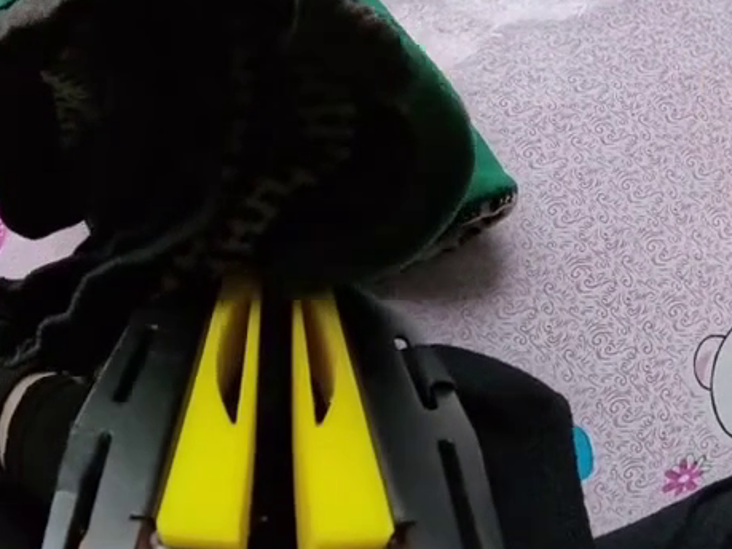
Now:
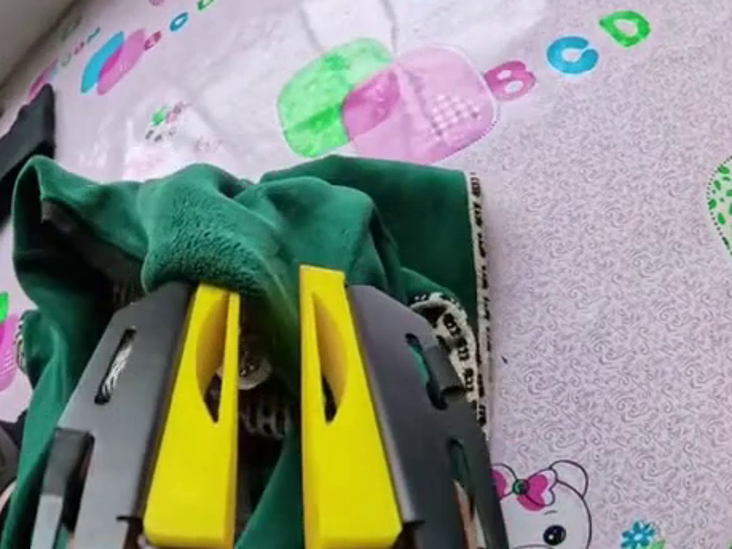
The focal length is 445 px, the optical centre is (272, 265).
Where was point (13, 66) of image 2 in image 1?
out of view
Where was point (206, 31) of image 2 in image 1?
out of view
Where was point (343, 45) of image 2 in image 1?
out of view
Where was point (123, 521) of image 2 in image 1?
on the gripper
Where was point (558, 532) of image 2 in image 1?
out of view
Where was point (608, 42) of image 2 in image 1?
out of view
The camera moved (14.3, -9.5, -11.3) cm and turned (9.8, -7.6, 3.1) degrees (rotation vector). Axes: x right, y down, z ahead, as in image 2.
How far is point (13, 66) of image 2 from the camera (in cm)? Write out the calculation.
Match in image 1: out of view, so can't triangulate
Depth ≈ 110.0 cm
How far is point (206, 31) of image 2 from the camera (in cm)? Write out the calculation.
Match in image 1: out of view, so can't triangulate
Depth ≈ 55.3 cm
